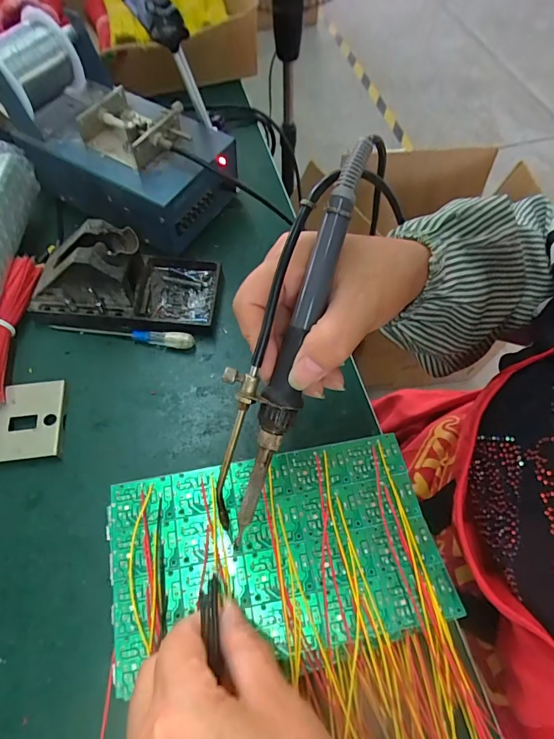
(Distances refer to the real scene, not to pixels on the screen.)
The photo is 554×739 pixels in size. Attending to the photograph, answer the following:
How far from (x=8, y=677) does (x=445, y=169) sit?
4.043 feet

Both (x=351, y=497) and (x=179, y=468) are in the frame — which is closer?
(x=351, y=497)

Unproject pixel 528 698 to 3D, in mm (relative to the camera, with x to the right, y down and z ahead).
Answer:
(118, 155, 201)

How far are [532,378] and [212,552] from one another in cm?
20.5

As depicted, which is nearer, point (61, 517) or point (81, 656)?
point (81, 656)

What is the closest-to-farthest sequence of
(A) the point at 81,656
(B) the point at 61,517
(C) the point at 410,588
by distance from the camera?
(C) the point at 410,588
(A) the point at 81,656
(B) the point at 61,517

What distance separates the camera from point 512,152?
1757 millimetres

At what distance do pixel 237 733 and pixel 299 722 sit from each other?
2.5cm

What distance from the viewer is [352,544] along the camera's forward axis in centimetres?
23.9

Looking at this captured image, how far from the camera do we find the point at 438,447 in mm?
395

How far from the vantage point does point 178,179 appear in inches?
15.30

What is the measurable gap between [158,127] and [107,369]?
227 millimetres

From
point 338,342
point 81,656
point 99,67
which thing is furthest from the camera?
point 99,67

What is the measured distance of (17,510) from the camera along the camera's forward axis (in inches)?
12.12

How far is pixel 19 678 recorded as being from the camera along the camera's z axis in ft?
0.858

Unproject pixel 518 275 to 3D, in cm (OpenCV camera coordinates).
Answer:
(15.8, -6.2, 28.0)

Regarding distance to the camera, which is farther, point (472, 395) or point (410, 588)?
point (472, 395)

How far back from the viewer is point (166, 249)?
423mm

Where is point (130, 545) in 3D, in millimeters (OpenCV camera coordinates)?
(-80, 97, 234)

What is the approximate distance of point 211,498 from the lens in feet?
0.815

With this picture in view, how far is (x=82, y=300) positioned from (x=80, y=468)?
144mm

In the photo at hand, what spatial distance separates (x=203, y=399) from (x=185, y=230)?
170 mm

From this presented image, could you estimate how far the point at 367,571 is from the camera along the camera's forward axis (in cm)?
23.3
